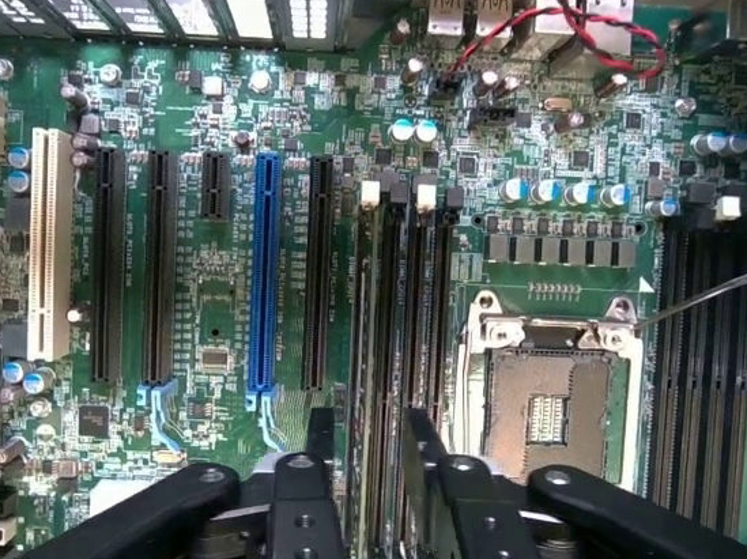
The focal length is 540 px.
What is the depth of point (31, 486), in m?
0.213
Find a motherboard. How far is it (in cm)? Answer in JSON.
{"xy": [207, 347], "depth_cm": 21.4}
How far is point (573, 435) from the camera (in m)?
0.217
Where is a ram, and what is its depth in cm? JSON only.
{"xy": [370, 348], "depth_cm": 21.3}
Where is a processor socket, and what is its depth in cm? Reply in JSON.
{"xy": [547, 396], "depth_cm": 21.6}
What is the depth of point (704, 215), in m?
0.200
